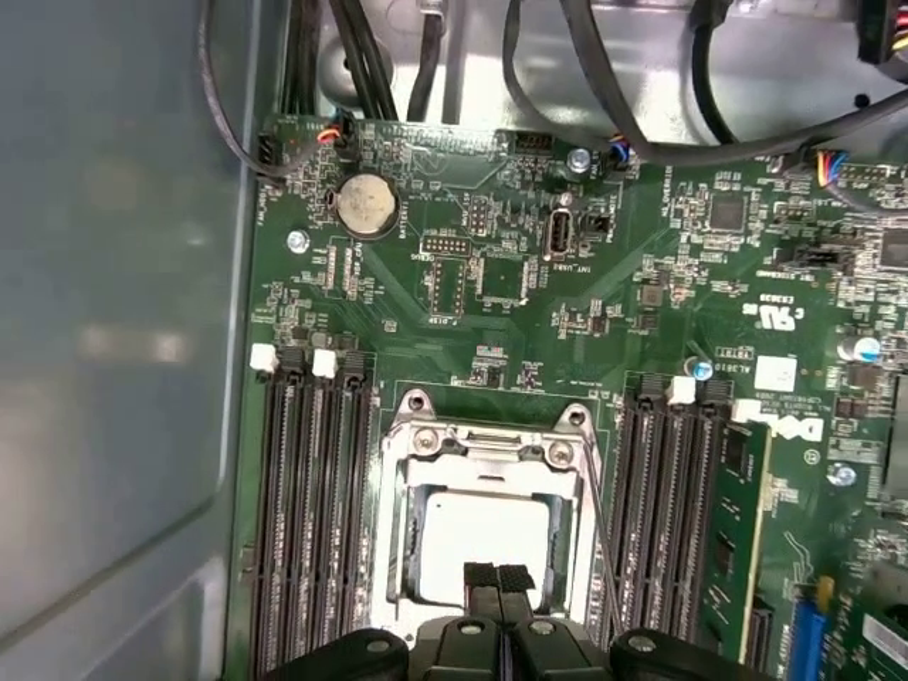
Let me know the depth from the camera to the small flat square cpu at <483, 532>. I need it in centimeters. Around 19.0 cm.
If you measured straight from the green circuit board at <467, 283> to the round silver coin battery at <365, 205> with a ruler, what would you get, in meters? About 0.043 m, straight-line.
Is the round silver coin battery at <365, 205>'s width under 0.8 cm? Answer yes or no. no
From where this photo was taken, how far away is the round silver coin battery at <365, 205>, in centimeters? Close to 18.9 cm.
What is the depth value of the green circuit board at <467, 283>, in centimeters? That's 19.5 cm.
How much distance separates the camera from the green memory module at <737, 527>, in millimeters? I'd say 172 mm.
